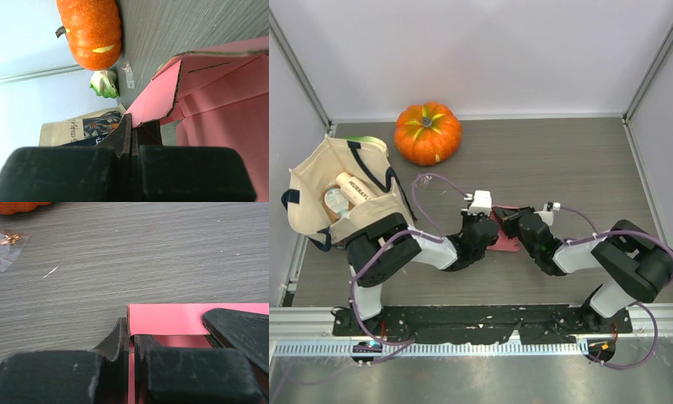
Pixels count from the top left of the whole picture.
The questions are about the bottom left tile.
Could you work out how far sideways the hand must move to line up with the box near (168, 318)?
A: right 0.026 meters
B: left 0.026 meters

A: right 0.026 meters

